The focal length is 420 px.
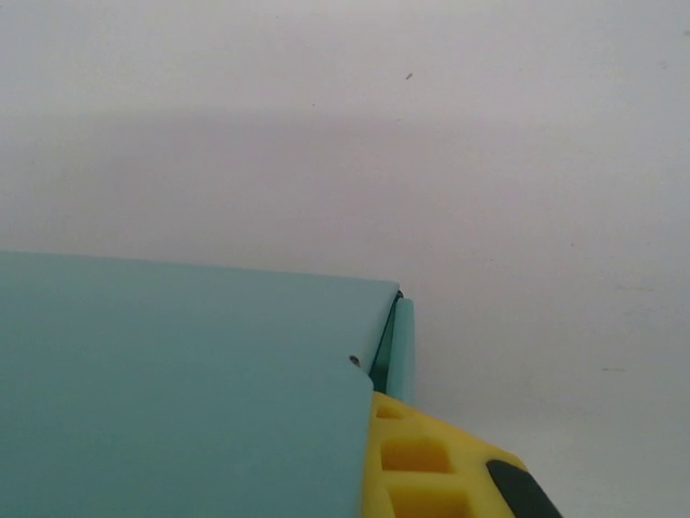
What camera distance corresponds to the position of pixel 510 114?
0.20 m

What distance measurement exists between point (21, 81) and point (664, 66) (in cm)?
34.2

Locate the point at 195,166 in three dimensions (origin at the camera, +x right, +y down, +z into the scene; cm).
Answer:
(-7.5, -4.6, 21.1)

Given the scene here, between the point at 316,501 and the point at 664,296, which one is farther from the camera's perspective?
the point at 664,296

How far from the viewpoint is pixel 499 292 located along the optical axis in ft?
0.56

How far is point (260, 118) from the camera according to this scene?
0.704ft

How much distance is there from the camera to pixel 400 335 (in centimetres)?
16.5

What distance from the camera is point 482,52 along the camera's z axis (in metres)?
0.21

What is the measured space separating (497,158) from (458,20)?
0.273 ft

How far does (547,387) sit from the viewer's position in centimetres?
15.8

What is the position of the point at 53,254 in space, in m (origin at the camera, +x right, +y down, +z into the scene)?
(-0.143, -0.002, 0.207)

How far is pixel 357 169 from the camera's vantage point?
0.20 m

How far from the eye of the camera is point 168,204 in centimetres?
20.7

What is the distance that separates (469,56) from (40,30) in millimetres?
257

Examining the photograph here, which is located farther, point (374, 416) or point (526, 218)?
point (526, 218)

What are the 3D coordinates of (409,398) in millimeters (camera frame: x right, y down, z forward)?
(25, 53, 160)

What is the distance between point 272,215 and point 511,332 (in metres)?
0.12

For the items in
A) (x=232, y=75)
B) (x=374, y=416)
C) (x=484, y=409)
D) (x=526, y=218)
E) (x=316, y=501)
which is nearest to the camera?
(x=316, y=501)

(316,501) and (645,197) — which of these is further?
(645,197)

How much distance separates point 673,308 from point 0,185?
12.71 inches

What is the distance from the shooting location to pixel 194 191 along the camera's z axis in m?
0.21

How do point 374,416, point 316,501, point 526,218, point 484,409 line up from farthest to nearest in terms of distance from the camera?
point 526,218 > point 484,409 > point 374,416 > point 316,501

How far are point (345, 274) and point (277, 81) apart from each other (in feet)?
0.37
